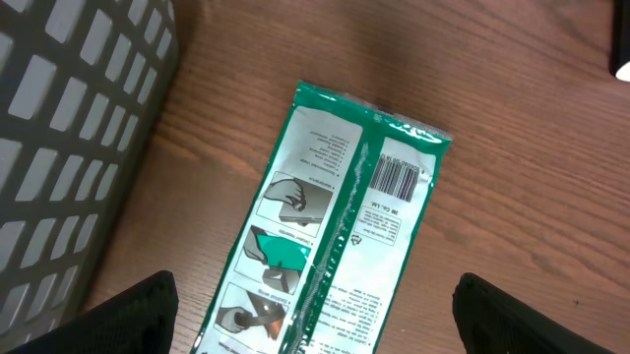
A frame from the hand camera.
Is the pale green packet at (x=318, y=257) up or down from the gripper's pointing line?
down
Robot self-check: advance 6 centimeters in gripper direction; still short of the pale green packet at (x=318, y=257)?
yes
